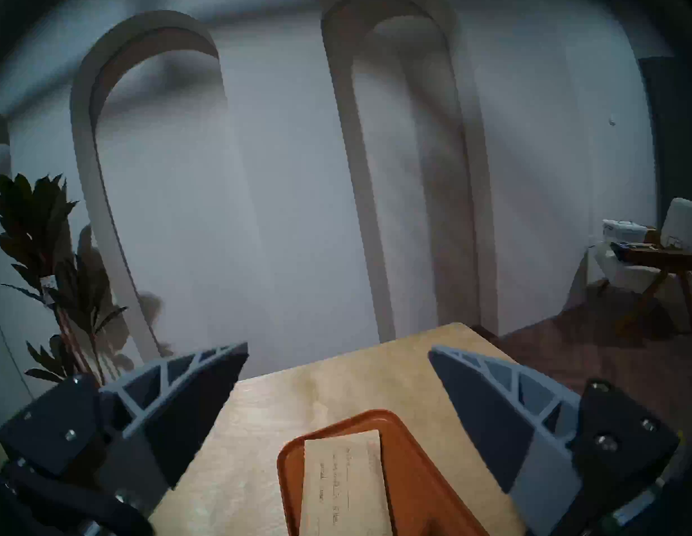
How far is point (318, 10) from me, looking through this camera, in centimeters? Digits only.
114.9
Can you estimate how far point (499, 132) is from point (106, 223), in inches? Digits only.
88.1
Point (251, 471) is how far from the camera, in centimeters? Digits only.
31.9
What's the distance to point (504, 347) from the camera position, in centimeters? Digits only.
166.8
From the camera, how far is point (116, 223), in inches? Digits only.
51.8
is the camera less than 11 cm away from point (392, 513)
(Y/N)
N
